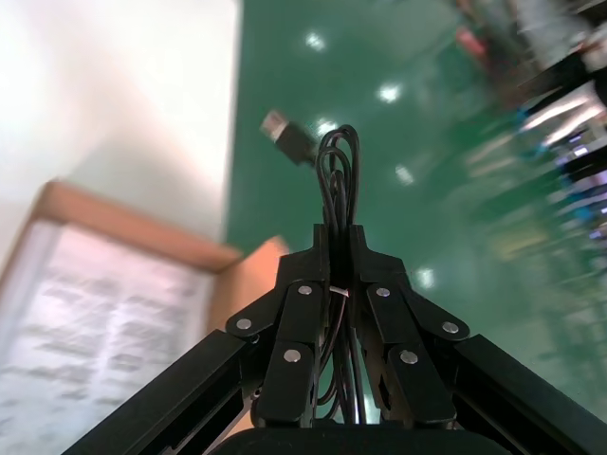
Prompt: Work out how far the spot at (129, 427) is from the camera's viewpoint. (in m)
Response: Somewhere near 0.071 meters.

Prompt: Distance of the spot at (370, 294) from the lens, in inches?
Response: 4.4 inches.

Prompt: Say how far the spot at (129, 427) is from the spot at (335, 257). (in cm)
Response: I get 9.5 centimeters.

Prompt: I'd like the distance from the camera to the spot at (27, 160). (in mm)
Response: Maybe 366 millimeters.

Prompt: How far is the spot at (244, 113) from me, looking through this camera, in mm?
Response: It's about 573 millimeters away.

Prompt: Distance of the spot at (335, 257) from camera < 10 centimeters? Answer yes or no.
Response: No.

